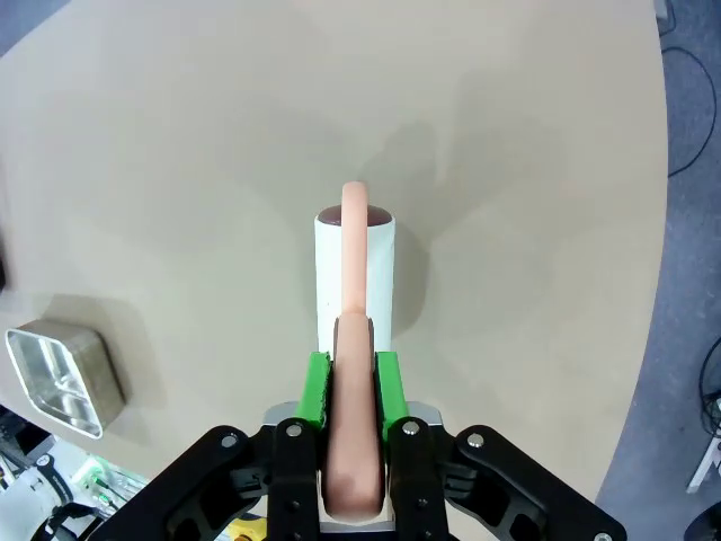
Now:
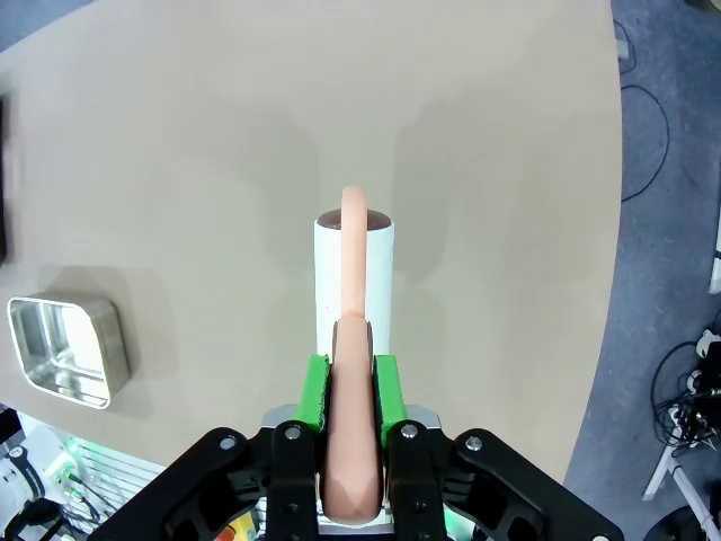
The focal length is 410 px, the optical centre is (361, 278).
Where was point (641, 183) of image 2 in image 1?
[689, 155]
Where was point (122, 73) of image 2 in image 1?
[77, 93]
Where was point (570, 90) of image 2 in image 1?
[596, 63]
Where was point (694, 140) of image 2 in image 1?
out of view
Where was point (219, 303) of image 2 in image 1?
[194, 338]
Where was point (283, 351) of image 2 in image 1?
[264, 389]
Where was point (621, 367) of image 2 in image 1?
[669, 355]
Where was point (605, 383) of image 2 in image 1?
[652, 372]
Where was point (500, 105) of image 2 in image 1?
[501, 89]
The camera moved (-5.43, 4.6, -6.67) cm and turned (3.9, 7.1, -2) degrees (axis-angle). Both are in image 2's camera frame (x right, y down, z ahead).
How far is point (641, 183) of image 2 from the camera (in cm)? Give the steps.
Match in image 1: (689, 155)
Lens distortion: too large to triangulate
Depth ≈ 106.4 cm
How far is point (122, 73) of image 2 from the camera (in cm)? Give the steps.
Match in image 1: (77, 93)
Lens distortion: too large to triangulate
Depth ≈ 34.5 cm
